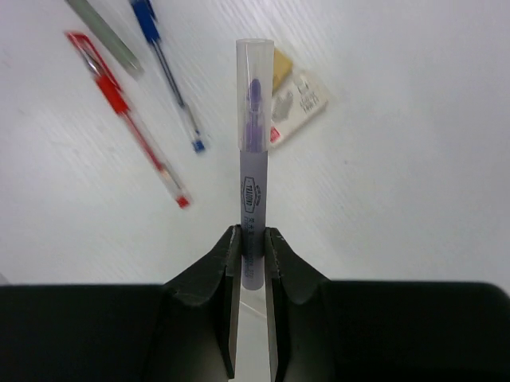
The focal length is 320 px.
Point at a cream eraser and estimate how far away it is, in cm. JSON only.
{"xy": [300, 99], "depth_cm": 21.9}
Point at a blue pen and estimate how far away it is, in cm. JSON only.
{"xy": [144, 12], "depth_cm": 21.4}
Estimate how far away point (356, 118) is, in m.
0.24
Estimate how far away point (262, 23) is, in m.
0.22
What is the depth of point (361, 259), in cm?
25.9
